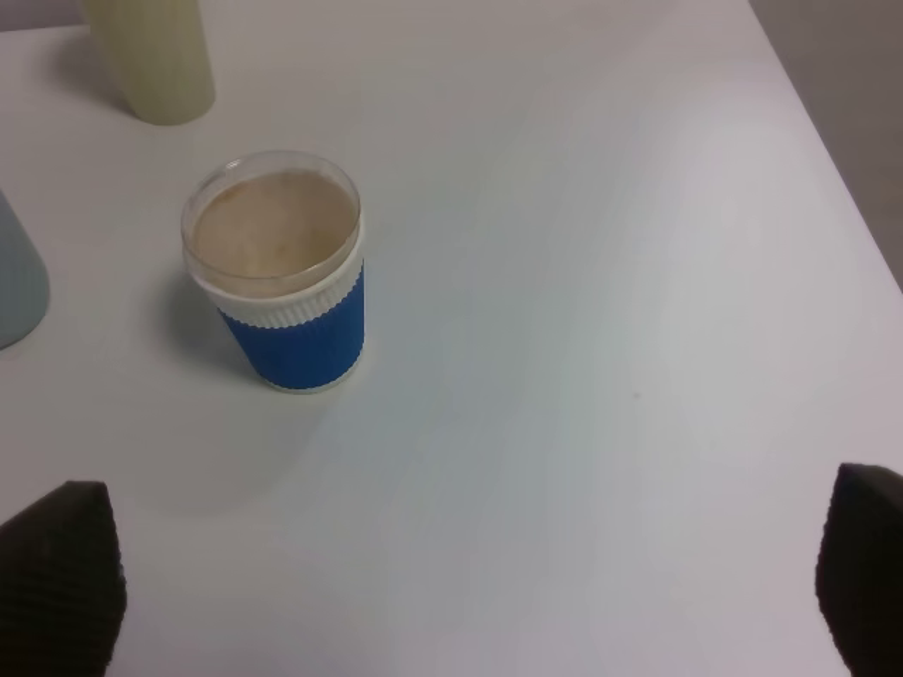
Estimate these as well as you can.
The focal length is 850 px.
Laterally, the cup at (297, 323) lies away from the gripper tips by 65 mm left.
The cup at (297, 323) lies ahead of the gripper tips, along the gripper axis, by 223 mm.
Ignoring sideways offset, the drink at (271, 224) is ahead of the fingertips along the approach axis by 260 mm.
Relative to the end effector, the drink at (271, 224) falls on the left.
